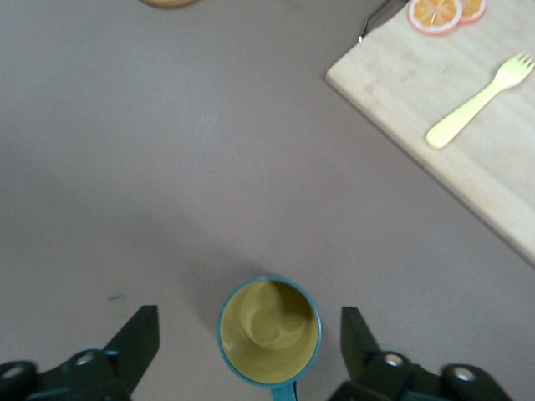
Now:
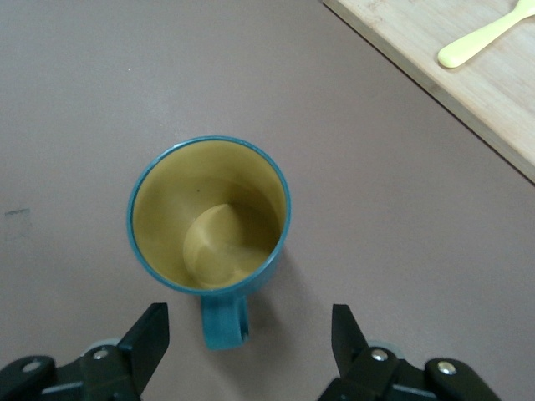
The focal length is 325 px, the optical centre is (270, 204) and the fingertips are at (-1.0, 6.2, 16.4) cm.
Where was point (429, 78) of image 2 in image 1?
[419, 156]
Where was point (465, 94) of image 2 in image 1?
[449, 170]
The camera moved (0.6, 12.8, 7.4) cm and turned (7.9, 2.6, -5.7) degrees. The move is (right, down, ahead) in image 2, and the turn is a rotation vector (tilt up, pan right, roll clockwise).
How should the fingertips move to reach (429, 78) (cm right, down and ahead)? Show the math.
Match in image 1: (419, 156)
Lens distortion: small
Without the rotation = (419, 156) rotated by (-7.9, -2.6, 5.7) degrees = (402, 215)
Parallax in y = 215 - 78 = 137 px
Pixels from centre = 215 - 204 = 11 px
Depth = (focal length * move down - pixels from centre * move ahead) / parallax = (325 * 12.8 - 11 * 7.4) / 137 = (4160 - 81.4) / 137 = 4078.6 / 137 = 29.8 cm
Right of the camera: about 14.7 cm
Down from the camera: about -11.7 cm
Offset = (right, down, depth) - fingertips = (14.7, -11.7, 29.8) - (-1.0, 6.2, 16.4) = (15.7, -17.9, 13.4) cm
Between the fingers? no
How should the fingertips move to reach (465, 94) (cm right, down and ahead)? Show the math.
Match in image 1: (449, 170)
Lens distortion: small
Without the rotation = (449, 170) rotated by (-7.9, -2.6, 5.7) degrees = (430, 232)
Parallax in y = 232 - 94 = 138 px
Pixels from centre = 232 - 204 = 28 px
Depth = (focal length * move down - pixels from centre * move ahead) / parallax = (325 * 12.8 - 28 * 7.4) / 138 = (4160 - 207.2) / 138 = 3952.8 / 138 = 28.6 cm
Right of the camera: about 17.4 cm
Down from the camera: about -9.7 cm
Offset = (right, down, depth) - fingertips = (17.4, -9.7, 28.6) - (-1.0, 6.2, 16.4) = (18.4, -15.9, 12.2) cm
Between the fingers? no
